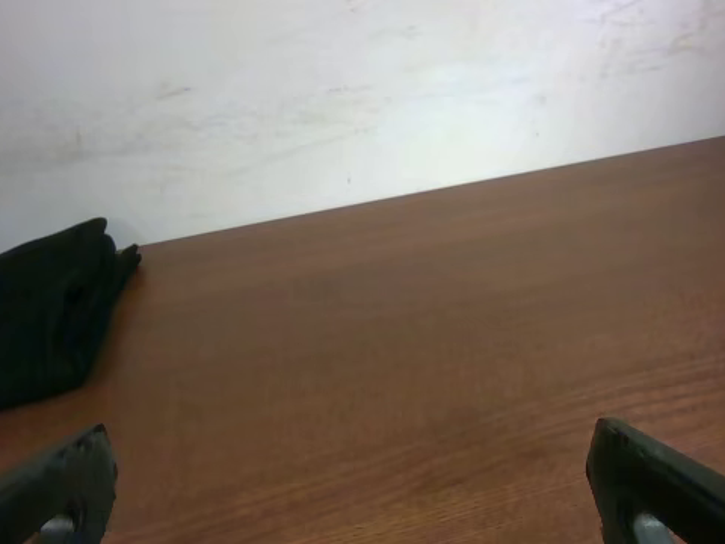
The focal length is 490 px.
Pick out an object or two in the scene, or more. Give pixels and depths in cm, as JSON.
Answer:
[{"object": "pale wall", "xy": [322, 105], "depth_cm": 57.3}]

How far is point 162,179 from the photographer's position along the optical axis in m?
0.571

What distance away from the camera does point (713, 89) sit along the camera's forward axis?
2.261ft

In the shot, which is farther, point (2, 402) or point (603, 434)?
point (2, 402)

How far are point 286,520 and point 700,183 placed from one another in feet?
2.004

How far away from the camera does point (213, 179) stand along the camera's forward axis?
585 millimetres

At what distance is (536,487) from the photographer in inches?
10.92

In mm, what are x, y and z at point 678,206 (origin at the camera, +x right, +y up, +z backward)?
(356, 74, -553)

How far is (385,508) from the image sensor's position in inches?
10.81

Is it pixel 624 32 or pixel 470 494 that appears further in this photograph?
pixel 624 32

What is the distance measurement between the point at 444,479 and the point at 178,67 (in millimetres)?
479

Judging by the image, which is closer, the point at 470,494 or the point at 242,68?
the point at 470,494

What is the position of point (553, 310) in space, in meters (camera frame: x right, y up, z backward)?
(0.160, -0.032, -0.414)

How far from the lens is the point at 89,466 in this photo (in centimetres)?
8.5

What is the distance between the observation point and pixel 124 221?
0.584 m

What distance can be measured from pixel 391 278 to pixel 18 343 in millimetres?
322

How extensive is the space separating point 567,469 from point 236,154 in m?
0.470

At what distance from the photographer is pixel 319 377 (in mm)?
371
